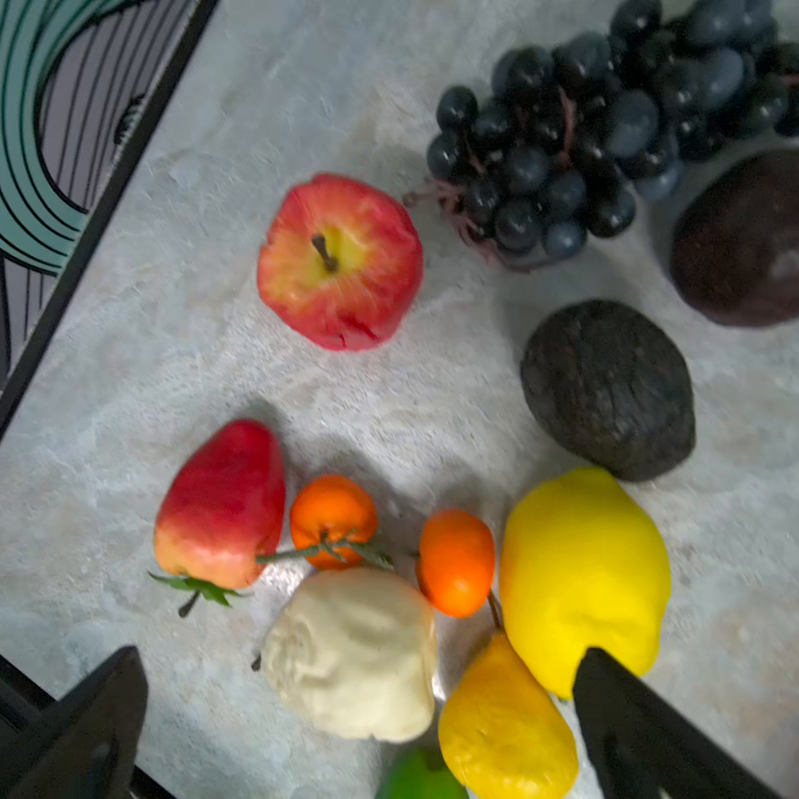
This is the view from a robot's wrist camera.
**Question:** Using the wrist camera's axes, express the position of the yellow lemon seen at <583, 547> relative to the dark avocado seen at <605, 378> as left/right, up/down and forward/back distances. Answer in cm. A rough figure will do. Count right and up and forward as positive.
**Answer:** (-1, -6, 1)

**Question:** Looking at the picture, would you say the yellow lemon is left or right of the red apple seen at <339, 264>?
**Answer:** right

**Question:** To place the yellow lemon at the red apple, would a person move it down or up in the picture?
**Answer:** up

